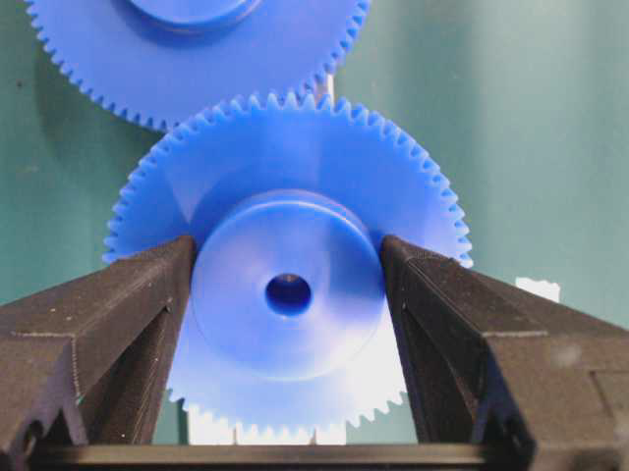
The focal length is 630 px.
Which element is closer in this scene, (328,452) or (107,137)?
(328,452)

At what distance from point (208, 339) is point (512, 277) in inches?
4.56

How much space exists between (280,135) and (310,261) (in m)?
0.031

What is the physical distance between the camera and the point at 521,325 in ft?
0.271

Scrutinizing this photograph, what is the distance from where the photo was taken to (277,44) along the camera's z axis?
0.511 feet

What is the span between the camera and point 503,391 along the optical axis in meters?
0.071

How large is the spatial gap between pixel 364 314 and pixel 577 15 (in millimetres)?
124

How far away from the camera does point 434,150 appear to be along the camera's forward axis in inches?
8.21

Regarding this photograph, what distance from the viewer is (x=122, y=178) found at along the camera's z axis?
21.4cm

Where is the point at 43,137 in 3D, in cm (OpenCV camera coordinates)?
(-8.8, -3.2, 21.1)

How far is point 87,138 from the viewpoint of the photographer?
0.212m

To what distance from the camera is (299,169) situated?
0.153m

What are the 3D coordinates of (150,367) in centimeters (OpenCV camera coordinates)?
(-2.9, 2.6, 12.0)

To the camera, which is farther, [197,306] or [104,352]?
[197,306]

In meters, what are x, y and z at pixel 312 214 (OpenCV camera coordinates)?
(0.002, -0.004, 0.140)

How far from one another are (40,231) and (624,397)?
0.197 metres

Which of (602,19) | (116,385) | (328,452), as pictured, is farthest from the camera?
(602,19)

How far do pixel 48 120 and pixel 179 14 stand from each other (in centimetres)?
8.4

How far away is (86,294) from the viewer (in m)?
0.099

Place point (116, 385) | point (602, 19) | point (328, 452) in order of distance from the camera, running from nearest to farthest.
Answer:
1. point (328, 452)
2. point (116, 385)
3. point (602, 19)

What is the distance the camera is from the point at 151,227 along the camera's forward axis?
0.512 ft

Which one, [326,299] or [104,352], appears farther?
[326,299]

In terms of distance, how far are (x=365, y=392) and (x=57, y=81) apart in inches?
5.66
